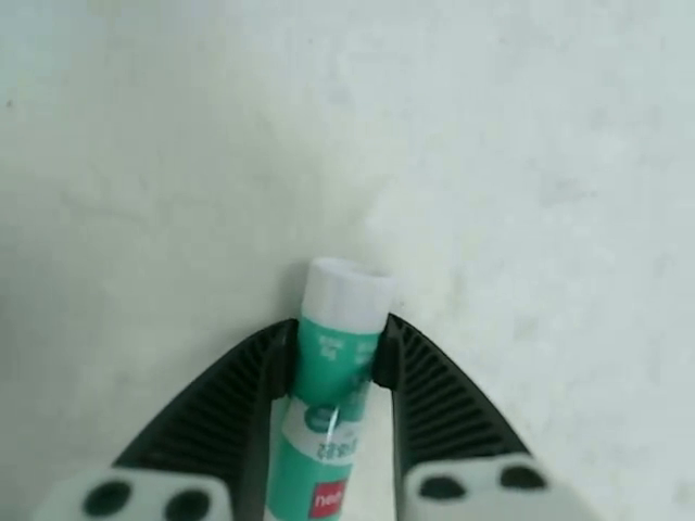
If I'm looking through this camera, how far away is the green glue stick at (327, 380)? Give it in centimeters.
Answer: 12.7
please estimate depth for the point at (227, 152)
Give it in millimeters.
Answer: 135
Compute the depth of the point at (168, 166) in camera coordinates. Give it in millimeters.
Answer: 137
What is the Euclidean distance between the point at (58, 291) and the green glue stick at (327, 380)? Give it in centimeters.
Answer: 8.1
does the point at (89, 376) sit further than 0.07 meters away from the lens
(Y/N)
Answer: Y
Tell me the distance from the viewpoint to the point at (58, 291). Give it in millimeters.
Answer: 138
